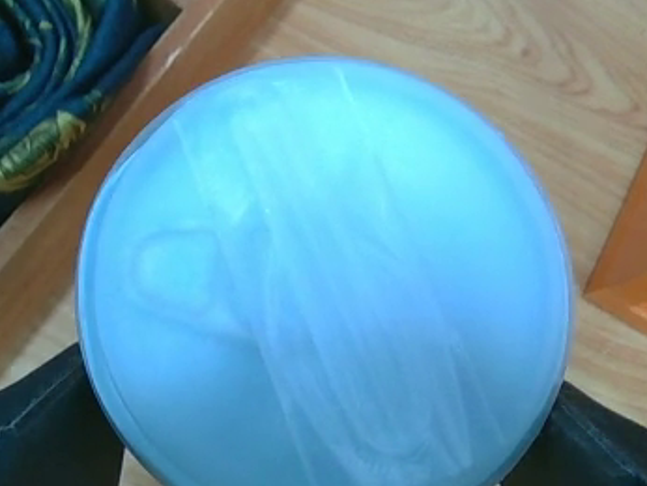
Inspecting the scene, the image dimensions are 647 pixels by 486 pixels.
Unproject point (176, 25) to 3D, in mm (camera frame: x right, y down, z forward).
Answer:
(-40, -59, 199)

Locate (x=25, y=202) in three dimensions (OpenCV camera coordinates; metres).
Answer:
(-0.073, -0.010, 0.179)

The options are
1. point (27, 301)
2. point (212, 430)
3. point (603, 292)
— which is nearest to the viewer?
point (212, 430)

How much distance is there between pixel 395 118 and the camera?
0.378 feet

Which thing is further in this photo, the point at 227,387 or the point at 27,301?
the point at 27,301

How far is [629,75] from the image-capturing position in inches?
10.90

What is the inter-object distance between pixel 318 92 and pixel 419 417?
52 mm

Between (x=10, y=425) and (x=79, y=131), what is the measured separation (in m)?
0.09

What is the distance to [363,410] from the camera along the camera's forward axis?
10.2 cm

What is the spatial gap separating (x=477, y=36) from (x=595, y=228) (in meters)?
0.08

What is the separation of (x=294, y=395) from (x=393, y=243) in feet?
0.09

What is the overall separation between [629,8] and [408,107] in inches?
8.29

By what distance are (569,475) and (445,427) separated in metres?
0.02

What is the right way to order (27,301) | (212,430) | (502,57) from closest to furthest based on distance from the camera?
1. (212,430)
2. (27,301)
3. (502,57)

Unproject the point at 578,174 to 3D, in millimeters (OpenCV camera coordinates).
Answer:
(91, -24, 262)

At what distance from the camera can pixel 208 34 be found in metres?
0.21

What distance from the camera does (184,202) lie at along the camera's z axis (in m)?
0.11

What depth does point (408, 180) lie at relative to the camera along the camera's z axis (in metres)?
0.11

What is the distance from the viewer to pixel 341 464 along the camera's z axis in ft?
0.33

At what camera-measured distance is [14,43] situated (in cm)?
20.6

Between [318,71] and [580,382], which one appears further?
[580,382]

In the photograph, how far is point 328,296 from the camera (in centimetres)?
10.6

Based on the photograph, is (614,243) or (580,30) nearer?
(614,243)
